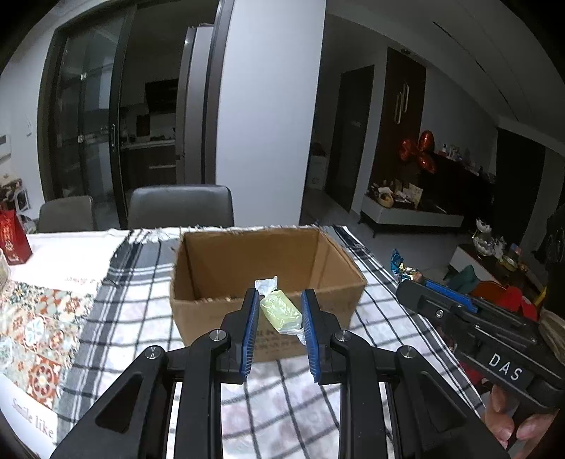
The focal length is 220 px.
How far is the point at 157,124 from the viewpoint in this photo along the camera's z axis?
2798mm

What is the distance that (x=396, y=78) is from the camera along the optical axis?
1.693 meters

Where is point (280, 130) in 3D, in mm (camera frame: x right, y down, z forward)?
(6, -680, 1222)

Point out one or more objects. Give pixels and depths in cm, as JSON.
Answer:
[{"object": "single cardboard box", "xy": [328, 297], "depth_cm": 23.8}, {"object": "pale yellow-green candy", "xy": [281, 311], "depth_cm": 12.2}]

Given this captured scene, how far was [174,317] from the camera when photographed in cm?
20.3

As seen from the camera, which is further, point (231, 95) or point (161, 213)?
point (231, 95)

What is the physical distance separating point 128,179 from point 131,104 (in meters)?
1.266

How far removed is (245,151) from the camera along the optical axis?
1.248m

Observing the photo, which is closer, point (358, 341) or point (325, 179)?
point (358, 341)

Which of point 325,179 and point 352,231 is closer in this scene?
point 352,231

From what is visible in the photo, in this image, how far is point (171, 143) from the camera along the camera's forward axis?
8.696ft

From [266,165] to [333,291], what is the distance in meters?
1.221

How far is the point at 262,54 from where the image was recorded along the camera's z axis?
937 millimetres

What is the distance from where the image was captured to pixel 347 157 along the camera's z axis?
9.324 feet

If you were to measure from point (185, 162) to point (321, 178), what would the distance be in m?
2.545

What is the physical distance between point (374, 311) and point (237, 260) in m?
0.293

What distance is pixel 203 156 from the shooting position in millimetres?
1238

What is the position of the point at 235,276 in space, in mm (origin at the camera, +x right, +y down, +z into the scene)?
(-78, 64, 370)
